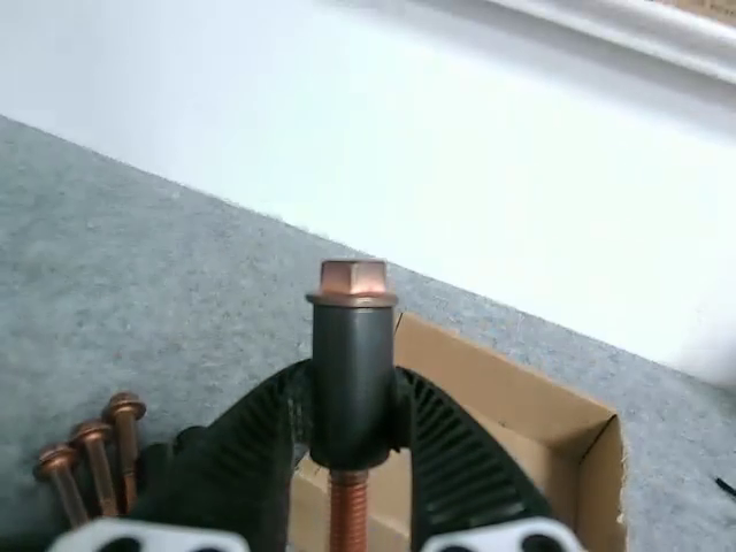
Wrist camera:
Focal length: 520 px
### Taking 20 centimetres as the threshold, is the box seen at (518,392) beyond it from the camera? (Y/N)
Y

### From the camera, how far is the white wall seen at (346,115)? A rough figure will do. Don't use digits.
forty-two centimetres

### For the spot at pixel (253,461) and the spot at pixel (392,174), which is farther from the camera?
the spot at pixel (392,174)

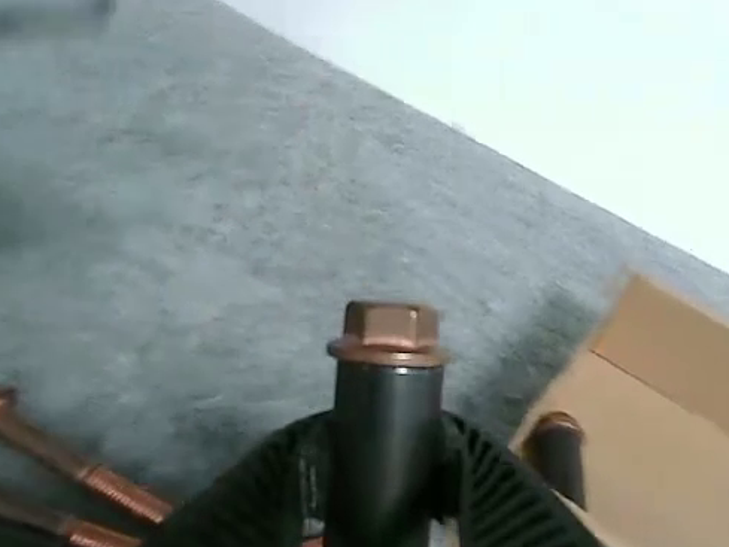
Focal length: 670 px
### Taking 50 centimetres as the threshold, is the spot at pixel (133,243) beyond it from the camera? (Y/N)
N

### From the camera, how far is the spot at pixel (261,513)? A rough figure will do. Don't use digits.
ten centimetres

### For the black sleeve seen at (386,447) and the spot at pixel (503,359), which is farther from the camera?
the spot at pixel (503,359)

